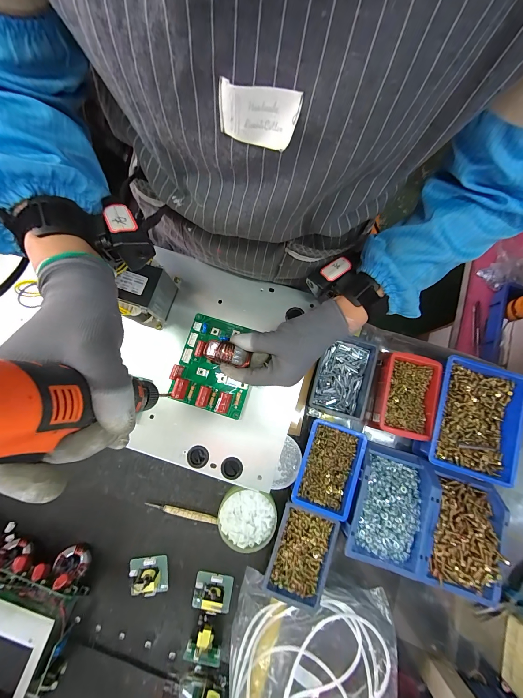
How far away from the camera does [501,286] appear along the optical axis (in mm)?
928

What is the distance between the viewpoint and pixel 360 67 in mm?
147

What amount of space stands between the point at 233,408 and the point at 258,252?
0.205 metres

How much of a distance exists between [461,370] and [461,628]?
46.3 centimetres

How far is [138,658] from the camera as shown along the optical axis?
46.0 cm

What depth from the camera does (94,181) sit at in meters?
0.236

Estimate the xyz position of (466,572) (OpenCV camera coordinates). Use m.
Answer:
(0.310, 0.338, 0.411)

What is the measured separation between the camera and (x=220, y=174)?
0.231 m

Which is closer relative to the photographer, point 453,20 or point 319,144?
point 453,20

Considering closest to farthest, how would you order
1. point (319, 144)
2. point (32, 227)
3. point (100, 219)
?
point (319, 144)
point (32, 227)
point (100, 219)

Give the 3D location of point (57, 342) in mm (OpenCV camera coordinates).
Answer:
(-130, -4, 173)

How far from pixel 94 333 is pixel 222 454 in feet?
0.875

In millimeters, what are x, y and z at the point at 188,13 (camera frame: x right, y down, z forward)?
(-36, -168, 136)

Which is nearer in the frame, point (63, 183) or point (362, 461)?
point (63, 183)

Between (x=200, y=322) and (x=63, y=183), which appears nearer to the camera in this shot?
(x=63, y=183)

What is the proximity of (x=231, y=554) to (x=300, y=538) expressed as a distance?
13.7 centimetres

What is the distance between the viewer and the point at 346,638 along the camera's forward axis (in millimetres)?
449

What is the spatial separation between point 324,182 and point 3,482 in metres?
0.272

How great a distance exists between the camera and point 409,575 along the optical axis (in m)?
0.429

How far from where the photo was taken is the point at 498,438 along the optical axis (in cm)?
48.6

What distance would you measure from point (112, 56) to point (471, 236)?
32.8 cm

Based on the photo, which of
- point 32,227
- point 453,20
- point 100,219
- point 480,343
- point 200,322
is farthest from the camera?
point 480,343

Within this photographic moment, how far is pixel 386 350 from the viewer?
0.561 m
